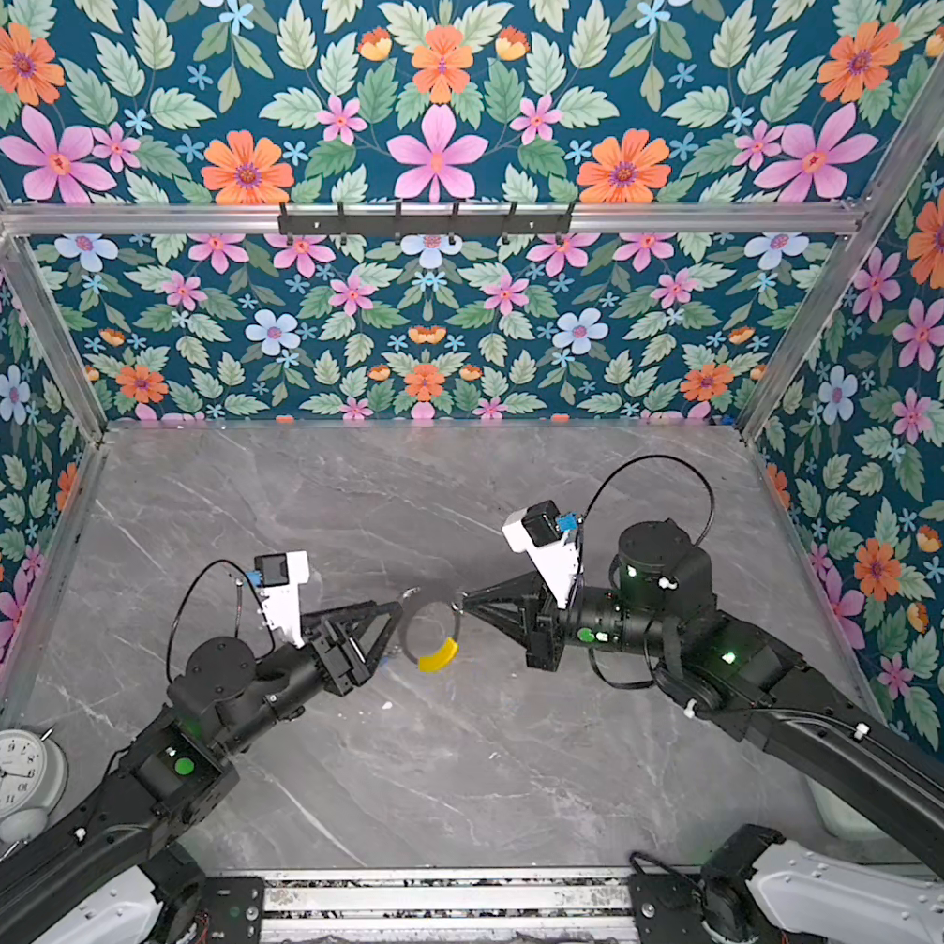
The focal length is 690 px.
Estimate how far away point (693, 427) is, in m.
1.250
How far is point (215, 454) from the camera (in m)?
1.203
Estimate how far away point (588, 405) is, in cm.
123.5
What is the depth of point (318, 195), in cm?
93.8
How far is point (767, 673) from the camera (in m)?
0.532
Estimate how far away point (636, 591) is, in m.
0.573
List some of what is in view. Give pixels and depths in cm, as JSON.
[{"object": "black hook rail", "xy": [342, 222], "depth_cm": 94.0}]
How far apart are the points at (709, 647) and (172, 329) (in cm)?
91.1
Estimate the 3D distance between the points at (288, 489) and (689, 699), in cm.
73.9
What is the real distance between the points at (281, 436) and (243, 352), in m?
0.159
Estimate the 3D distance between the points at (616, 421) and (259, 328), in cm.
66.6
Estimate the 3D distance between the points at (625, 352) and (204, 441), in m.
0.741
